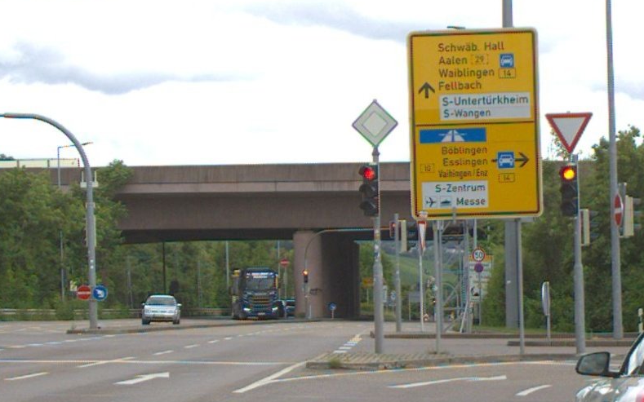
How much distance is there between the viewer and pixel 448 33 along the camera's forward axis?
48.7 meters

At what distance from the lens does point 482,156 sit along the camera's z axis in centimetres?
4851

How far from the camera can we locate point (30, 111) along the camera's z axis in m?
79.1

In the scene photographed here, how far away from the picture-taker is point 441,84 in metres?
48.7

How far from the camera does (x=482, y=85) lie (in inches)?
1913
